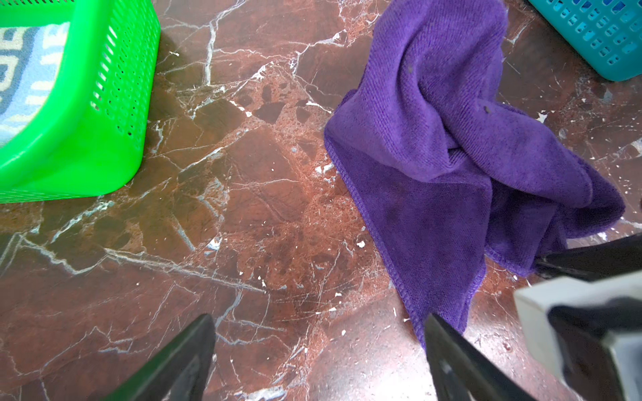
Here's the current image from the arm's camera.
Along its own axes, the gripper should go toward the green basket at <74, 155> by 6.0 inches to the left and 1.9 inches up.
The lateral shift required before the jaws line up with the cloth at <464, 180> is 4.4 inches to the right.
The green basket at <74, 155> lies ahead of the gripper tips, along the gripper axis, by 3.1 inches.
